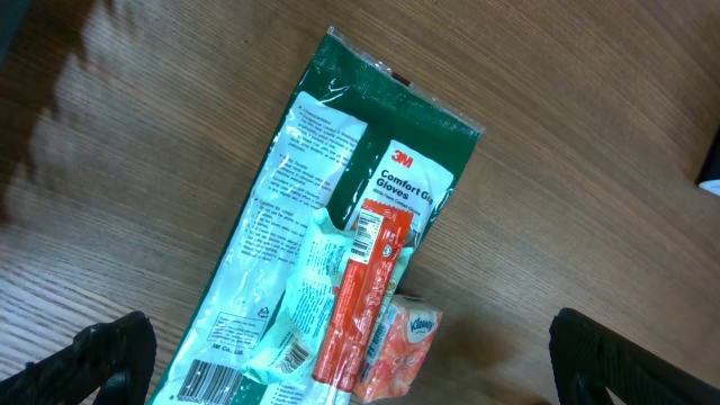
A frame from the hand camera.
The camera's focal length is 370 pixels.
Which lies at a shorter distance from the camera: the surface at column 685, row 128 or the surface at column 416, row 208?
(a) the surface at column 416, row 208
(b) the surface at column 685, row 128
(a)
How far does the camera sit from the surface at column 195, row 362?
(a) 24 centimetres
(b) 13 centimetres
(a)
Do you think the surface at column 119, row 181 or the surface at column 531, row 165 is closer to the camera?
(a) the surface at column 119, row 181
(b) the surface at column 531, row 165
(a)
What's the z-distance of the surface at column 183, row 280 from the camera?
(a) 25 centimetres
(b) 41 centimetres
(a)
